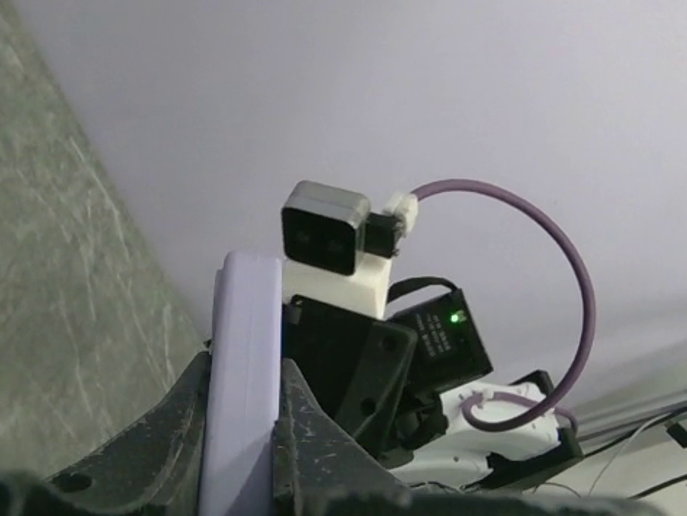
Of pixel 77,445 and pixel 298,385, the lower depth value goes to pixel 298,385.
Pixel 452,82 has a depth from the camera of 74.1 cm.
Of pixel 240,178 and pixel 185,509, the one with the larger depth is pixel 240,178.
From where the picture was taken, pixel 629,413 is about 83.1 cm away.
Pixel 172,189 lies at roughly 77.7 cm from the camera.
